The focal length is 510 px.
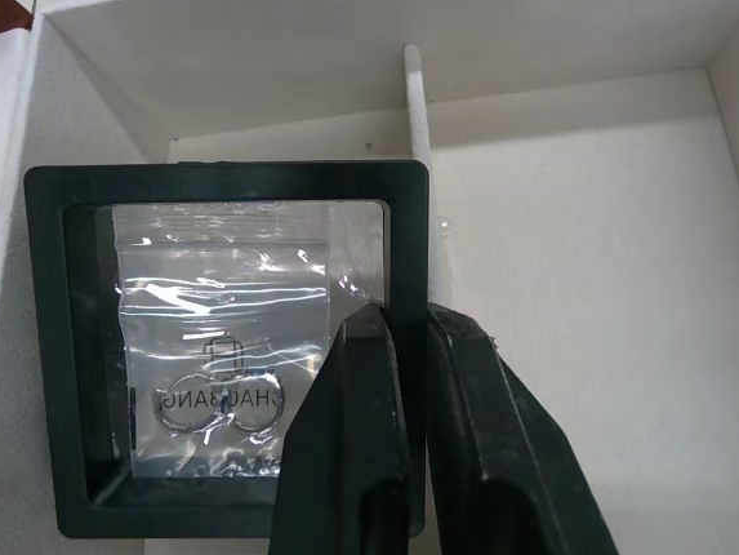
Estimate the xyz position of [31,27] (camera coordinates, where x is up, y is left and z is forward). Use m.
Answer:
(0.057, 0.077, 0.112)

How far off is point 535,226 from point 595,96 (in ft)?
0.14

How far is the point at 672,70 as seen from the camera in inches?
5.17

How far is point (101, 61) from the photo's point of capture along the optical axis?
117mm

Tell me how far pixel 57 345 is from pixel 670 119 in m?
0.15

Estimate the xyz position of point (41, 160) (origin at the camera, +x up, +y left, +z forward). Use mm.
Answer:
(25, 69, 105)

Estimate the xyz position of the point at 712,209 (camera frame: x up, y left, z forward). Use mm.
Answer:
(17, -86, 129)

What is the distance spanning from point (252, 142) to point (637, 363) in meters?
0.11

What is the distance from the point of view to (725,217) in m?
0.13

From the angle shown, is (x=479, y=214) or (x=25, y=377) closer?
(x=25, y=377)

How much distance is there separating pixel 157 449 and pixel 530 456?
0.07 m

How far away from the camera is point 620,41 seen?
0.12m

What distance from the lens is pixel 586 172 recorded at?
5.24 inches

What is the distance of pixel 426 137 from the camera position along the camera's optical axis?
0.11 m

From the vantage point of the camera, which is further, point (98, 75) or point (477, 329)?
point (98, 75)

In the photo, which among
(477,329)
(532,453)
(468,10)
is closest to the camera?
(532,453)

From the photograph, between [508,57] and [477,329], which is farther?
[508,57]

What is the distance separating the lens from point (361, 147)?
5.42 inches

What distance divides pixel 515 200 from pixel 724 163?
0.174ft

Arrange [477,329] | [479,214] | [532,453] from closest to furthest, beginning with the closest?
[532,453] < [477,329] < [479,214]

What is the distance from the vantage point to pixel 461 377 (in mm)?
73

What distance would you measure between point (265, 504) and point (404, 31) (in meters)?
0.10

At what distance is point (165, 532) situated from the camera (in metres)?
0.09
